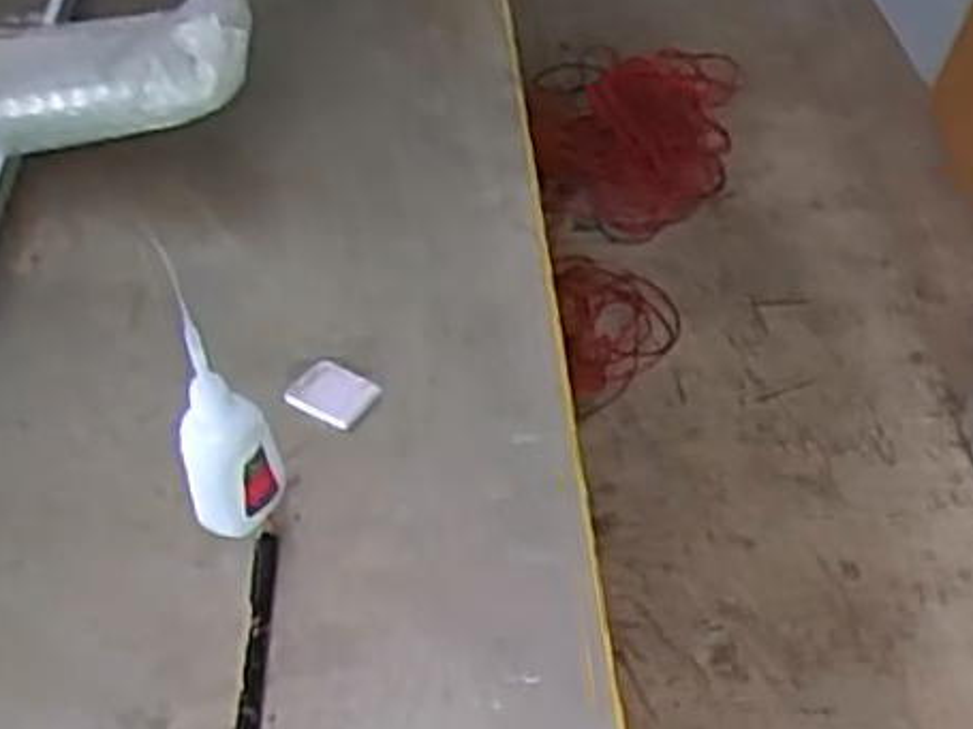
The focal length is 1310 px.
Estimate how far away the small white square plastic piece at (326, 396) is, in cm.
62.6
